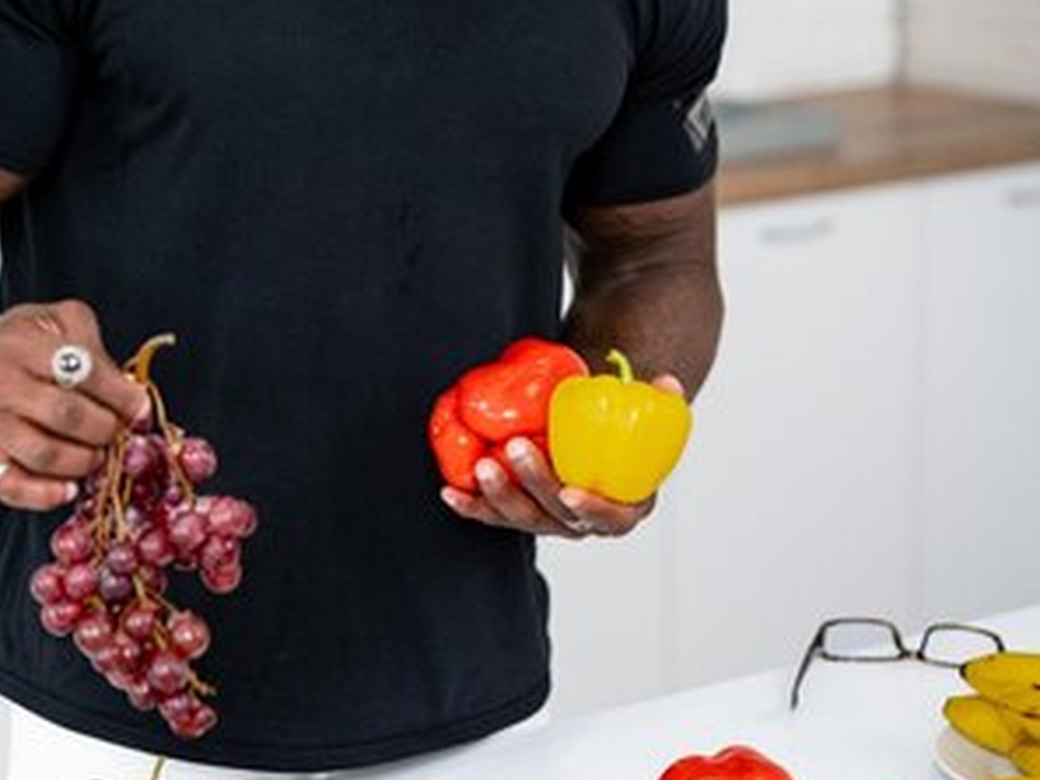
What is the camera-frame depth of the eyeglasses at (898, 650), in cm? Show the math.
Edges: (791, 679), (1003, 639)
True size parallel to the image plane ≈ 17.0 cm
Apparent size = √((1003 − 791)² + (679 − 639)²) = 216 px
Focal length ≈ 3020 px
Distance = focal length × true size / apparent size = 3020 × 17.0 / 216 = 237.7 cm
